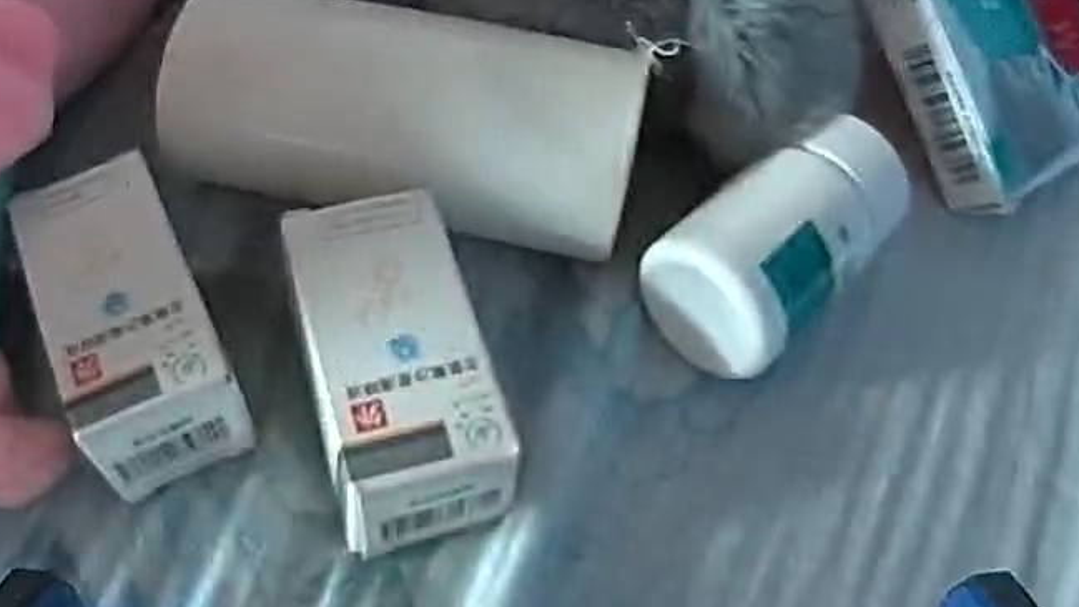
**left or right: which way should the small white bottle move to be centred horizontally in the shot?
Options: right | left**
left

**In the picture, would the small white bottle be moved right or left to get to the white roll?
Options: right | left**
left

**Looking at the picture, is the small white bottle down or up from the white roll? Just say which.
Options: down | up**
down

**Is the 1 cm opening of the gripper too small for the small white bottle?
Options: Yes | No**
Yes

